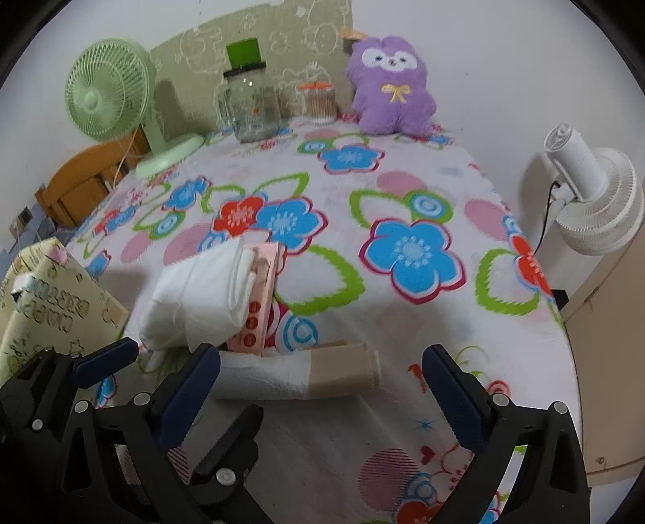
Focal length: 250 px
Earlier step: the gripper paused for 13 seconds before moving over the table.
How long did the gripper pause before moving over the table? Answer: The gripper paused for 13 seconds.
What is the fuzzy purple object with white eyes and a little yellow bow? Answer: A plush toy
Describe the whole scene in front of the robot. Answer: A table covered with a bright floral cloth stands against a pale wall, with a green fan, a glass jar, a small container and a purple plush toy towards the back. Nearer the camera are a white bundle, a pink package and a white-and-beige roll, with a patterned bag or box at the left. A white fan is at the right, and dark gripper parts show at the bottom.
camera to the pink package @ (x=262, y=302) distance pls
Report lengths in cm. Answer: 15.2cm.
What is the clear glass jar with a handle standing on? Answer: The table with the floral tablecloth
